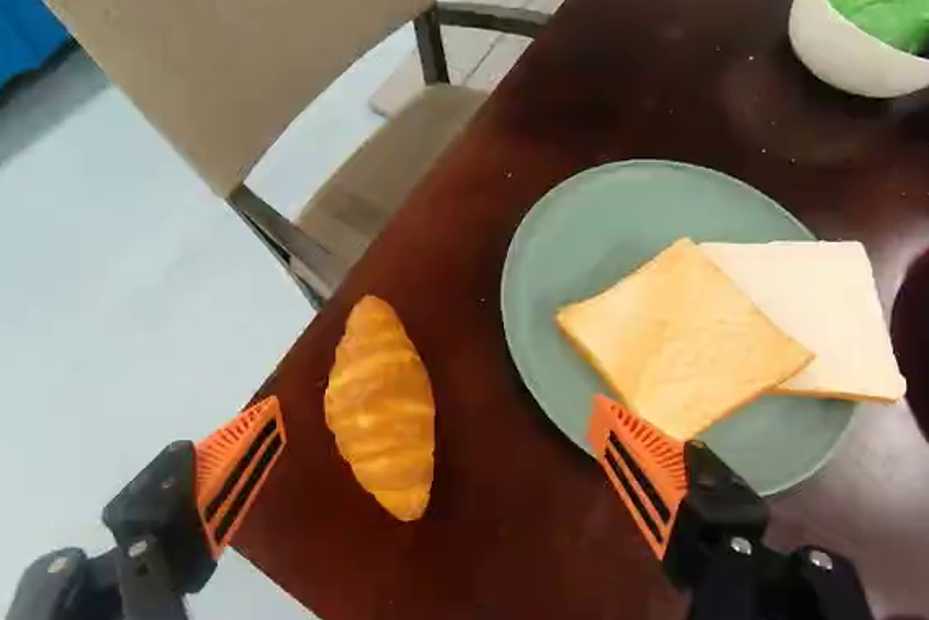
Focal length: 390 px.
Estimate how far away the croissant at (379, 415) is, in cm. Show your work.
Actual size ≈ 13.0 cm
Edges: (379, 298), (379, 501)
Size in pixels = 501 − 298 = 203 px
Depth = focal length × actual size / size in pixels = 390 × 13.0 / 203 = 25.0 cm
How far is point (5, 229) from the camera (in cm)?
117.2
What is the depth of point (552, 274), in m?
0.301
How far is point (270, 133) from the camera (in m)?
0.556
